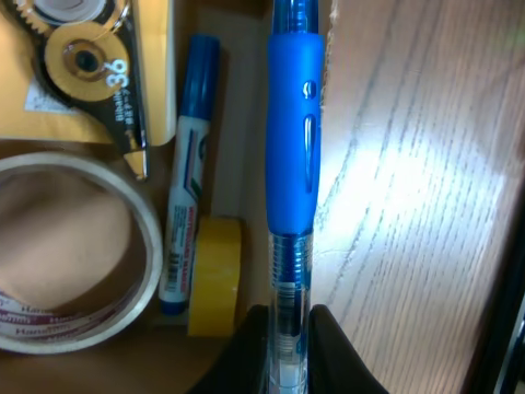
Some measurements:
The span of the yellow roll at (x=216, y=275) from edge to edge is 20 mm.
Between the blue marker at (x=182, y=186) and the correction tape dispenser at (x=86, y=66), the lens is nearest to the correction tape dispenser.
From one end to the other, the yellow roll at (x=216, y=275) is roughly 55 mm.
When the yellow roll at (x=216, y=275) and the blue pen at (x=292, y=142) are compared by camera distance, the farther is the yellow roll.
